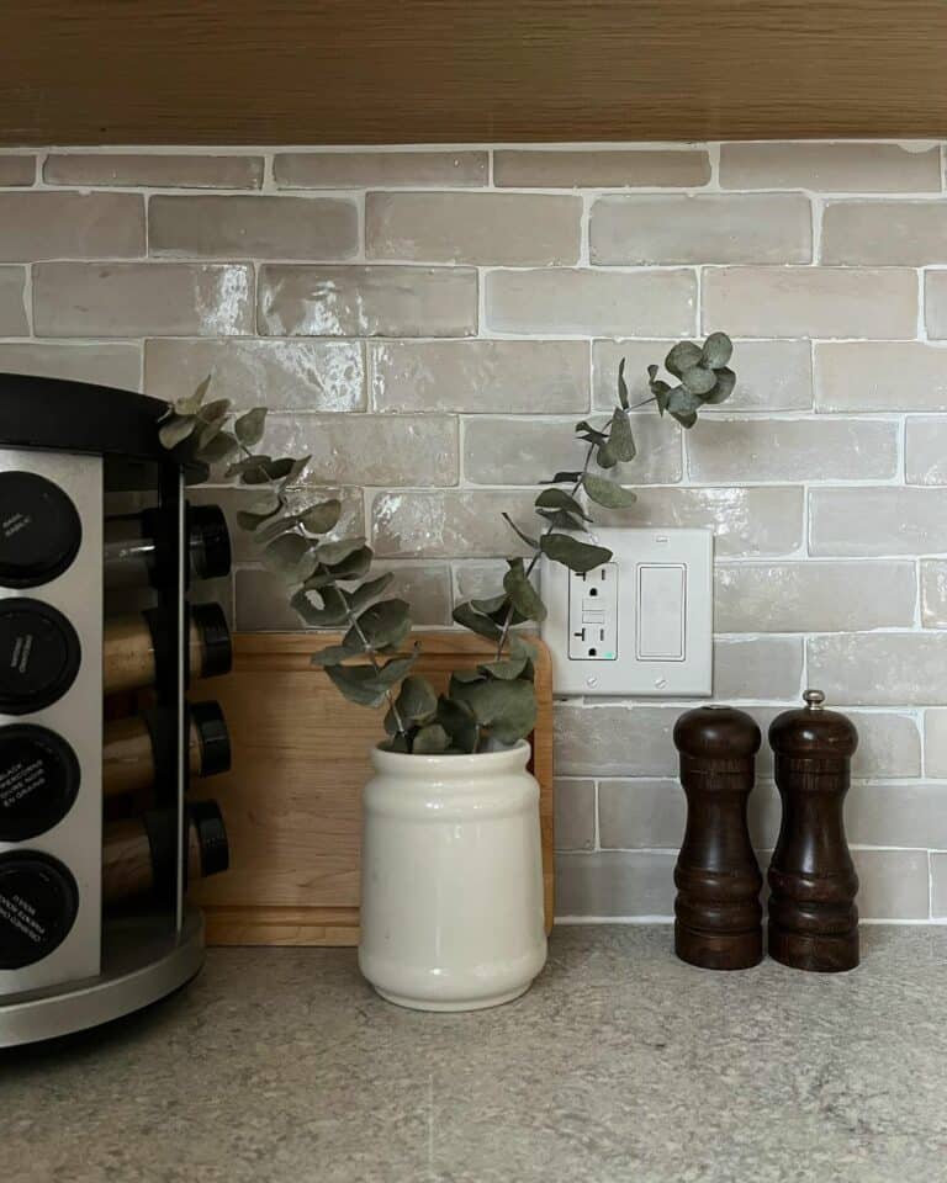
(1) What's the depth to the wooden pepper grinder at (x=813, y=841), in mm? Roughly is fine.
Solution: 1078 mm
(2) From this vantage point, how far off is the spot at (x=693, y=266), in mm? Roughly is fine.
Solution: 1170 mm
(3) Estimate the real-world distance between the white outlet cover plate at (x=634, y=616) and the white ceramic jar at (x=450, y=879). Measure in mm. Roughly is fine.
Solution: 248 mm
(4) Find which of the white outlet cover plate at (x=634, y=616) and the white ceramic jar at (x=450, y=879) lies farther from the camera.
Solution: the white outlet cover plate
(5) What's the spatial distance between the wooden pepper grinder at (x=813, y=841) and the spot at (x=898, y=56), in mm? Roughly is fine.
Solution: 479 mm
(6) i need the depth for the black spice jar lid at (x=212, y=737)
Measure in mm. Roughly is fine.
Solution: 1059 mm
